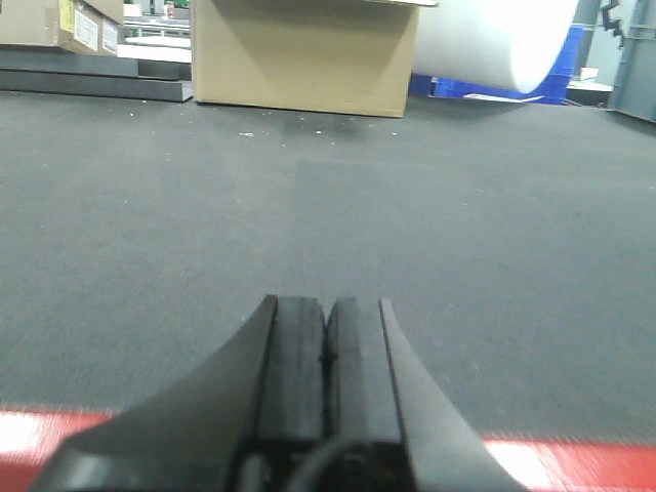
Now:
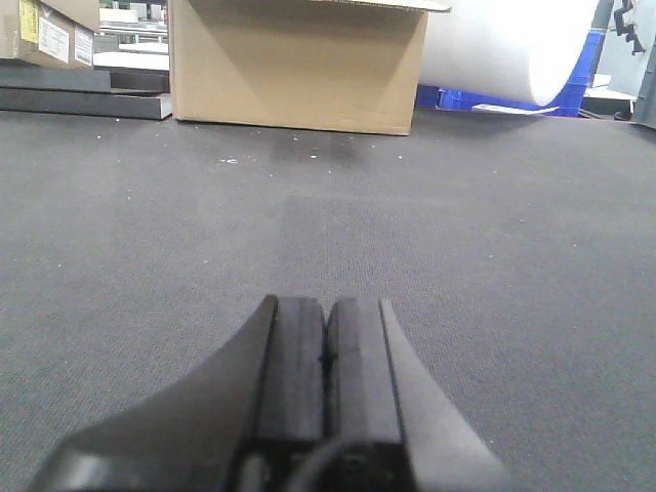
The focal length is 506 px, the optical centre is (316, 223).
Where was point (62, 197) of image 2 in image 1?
[113, 158]
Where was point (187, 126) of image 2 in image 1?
[206, 107]
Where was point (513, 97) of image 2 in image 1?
[497, 85]
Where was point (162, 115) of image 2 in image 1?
[183, 97]
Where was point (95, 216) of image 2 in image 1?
[145, 172]
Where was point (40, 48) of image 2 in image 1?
[75, 37]
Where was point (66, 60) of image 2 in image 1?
[95, 49]
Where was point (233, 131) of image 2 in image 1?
[247, 112]
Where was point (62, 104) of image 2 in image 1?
[94, 87]
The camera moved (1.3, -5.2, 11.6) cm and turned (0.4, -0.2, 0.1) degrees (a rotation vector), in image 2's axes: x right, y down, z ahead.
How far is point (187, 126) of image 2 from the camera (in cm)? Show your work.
Match in image 1: (206, 107)
Lens distortion: small
Without the rotation = (206, 107) rotated by (-0.4, 0.2, -0.1) degrees = (208, 111)
Disparity in x = 208 - 187 = 21 px
Pixels from centre = 208 - 316 = -108 px
Depth = (focal length * move right - pixels from centre * move ahead) / disparity = (506 * 1.3 - (-108) * 11.6) / 21 = (657.8 - (-1252.8)) / 21 = 1910.6 / 21 = 91.0 cm
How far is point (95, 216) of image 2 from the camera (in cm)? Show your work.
Match in image 1: (145, 172)
Lens distortion: small
Without the rotation = (145, 172) rotated by (-0.4, 0.2, -0.1) degrees = (147, 176)
Disparity in x = 147 - 95 = 52 px
Pixels from centre = 147 - 316 = -169 px
Depth = (focal length * move right - pixels from centre * move ahead) / disparity = (506 * 1.3 - (-169) * 11.6) / 52 = (657.8 - (-1960.4)) / 52 = 2618.2 / 52 = 50.3 cm
